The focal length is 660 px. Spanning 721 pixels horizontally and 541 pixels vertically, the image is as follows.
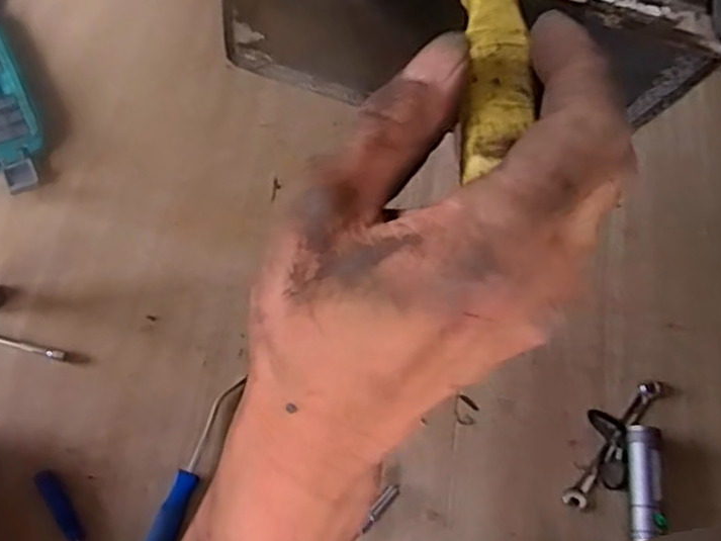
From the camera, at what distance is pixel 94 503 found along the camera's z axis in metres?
0.529

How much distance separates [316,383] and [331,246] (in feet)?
0.131

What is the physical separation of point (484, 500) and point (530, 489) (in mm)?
41

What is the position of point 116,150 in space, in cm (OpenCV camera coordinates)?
(-25.7, -12.8, 67.8)

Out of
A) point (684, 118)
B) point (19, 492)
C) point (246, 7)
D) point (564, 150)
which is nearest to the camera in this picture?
point (564, 150)

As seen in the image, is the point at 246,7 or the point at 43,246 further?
the point at 43,246

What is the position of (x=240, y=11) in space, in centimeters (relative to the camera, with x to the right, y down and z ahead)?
(-6.8, -14.6, 37.4)

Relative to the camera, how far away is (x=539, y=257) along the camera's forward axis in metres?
0.178

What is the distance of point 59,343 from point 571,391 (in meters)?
0.474

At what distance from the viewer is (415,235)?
17.0 cm

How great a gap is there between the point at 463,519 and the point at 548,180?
48.2 cm

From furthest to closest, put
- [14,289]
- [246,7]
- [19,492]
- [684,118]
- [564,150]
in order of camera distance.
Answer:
1. [684,118]
2. [14,289]
3. [19,492]
4. [246,7]
5. [564,150]

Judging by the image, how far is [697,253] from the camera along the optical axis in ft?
2.452

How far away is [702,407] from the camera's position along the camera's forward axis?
0.651 metres

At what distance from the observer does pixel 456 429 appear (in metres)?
0.616

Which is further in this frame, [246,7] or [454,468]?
[454,468]

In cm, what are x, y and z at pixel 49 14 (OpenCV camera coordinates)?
(-35.5, -29.3, 72.7)

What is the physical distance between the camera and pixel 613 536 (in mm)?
594

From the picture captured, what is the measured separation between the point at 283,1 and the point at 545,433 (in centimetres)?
43.6

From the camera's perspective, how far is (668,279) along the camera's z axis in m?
0.716

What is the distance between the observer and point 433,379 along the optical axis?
19.0 centimetres
